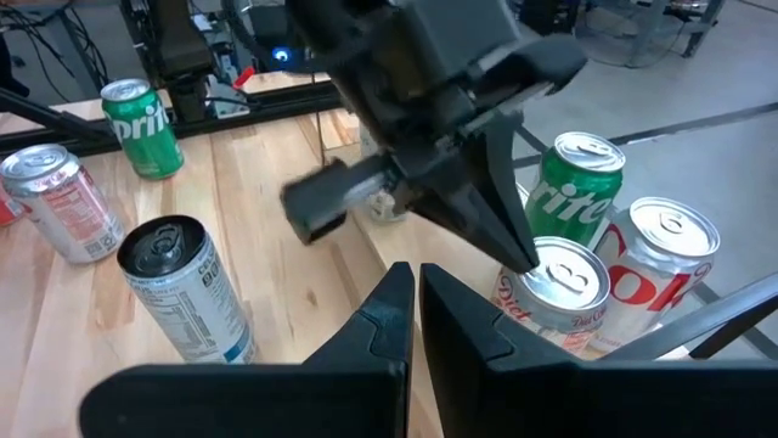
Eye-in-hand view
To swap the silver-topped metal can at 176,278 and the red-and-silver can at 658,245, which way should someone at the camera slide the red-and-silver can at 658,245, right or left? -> Left.
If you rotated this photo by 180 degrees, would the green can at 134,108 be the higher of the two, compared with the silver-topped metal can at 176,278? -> No.
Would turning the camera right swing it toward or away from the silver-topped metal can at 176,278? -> Away from.
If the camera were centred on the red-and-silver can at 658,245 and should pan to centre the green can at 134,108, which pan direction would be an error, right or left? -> Right.
